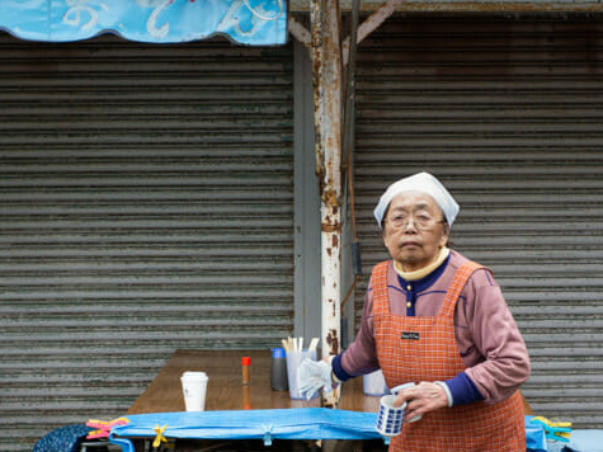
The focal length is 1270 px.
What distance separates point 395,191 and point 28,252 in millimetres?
3180

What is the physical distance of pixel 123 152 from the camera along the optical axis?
7.20m

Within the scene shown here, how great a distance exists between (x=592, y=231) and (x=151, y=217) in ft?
8.20

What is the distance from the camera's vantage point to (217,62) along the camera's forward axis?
716 cm

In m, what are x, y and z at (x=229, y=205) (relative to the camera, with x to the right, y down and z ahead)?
(-0.41, -0.12, 7.21)

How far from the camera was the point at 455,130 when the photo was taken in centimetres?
715

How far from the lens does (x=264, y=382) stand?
618 cm

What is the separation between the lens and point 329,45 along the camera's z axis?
17.8 ft

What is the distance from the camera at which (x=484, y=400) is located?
14.5 feet

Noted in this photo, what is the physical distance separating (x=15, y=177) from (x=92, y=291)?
77 centimetres

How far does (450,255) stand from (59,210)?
3.16 m

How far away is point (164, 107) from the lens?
7183 mm

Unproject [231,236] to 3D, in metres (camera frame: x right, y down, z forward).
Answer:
(-0.40, 0.06, 7.22)

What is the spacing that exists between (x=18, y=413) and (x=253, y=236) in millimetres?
1687

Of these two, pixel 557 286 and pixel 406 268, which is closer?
pixel 406 268

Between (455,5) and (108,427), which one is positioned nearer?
(108,427)

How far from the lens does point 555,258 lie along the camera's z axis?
7.21 meters

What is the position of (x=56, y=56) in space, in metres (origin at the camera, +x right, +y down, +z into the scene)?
(-1.36, -0.93, 7.14)

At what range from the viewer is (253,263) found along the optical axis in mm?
7221

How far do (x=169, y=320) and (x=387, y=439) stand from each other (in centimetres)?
251
